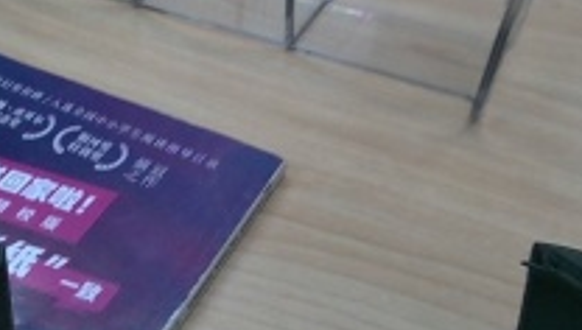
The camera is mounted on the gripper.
Say whether the point at (x=107, y=194) sits closer to the lens than the point at (x=527, y=82) does. -> Yes.
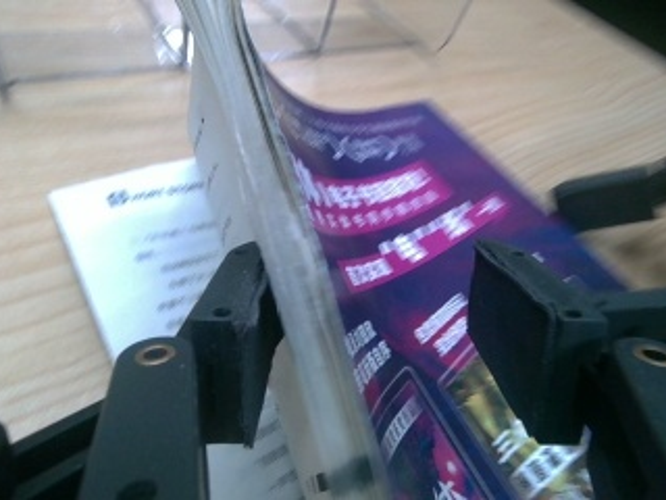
Say whether the point at (x=152, y=455) sits closer to the lens than the point at (x=19, y=303) does. -> Yes.
